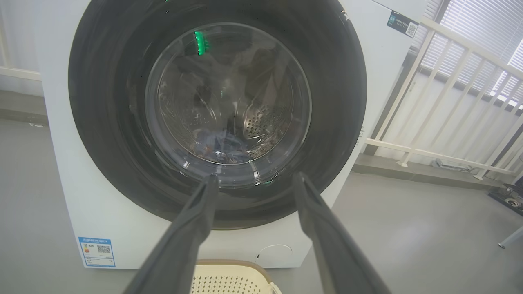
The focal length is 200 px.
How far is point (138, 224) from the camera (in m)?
0.428
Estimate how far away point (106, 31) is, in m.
0.246
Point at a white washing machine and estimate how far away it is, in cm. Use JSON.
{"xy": [269, 74], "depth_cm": 36.2}
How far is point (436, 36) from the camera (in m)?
1.272
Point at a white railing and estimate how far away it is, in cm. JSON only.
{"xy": [466, 139], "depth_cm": 169.2}
